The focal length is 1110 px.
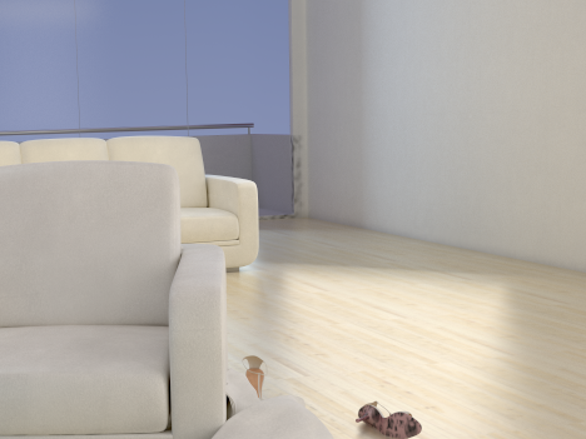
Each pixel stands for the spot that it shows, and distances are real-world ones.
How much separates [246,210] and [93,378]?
4.31m

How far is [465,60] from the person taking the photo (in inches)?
310

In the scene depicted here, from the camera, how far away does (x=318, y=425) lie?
2876 mm

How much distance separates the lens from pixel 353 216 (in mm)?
9619

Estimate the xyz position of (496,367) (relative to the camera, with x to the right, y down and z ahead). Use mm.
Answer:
(772, 566, 4329)

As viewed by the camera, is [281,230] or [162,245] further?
[281,230]

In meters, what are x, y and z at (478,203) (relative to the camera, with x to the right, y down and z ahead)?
(1.26, -0.11, 7.80)

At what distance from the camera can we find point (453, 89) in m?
8.04

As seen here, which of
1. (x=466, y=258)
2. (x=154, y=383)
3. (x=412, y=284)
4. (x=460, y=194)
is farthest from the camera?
(x=460, y=194)

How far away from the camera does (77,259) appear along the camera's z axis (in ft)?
10.5

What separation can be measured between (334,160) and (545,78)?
10.2ft

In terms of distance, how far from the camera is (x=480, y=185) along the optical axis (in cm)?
777

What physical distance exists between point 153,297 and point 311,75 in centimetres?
728

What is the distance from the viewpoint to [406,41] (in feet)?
28.3

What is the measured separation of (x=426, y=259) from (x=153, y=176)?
435 centimetres

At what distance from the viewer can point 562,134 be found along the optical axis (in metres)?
6.91

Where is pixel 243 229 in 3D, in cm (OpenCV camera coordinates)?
(-31, 6, 695)

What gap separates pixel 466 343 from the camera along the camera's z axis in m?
4.77

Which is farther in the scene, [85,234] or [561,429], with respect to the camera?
[561,429]

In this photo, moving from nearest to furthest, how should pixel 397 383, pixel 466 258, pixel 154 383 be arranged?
1. pixel 154 383
2. pixel 397 383
3. pixel 466 258

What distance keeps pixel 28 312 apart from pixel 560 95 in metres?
4.53

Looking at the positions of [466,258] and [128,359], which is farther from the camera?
[466,258]

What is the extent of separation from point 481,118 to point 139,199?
481cm
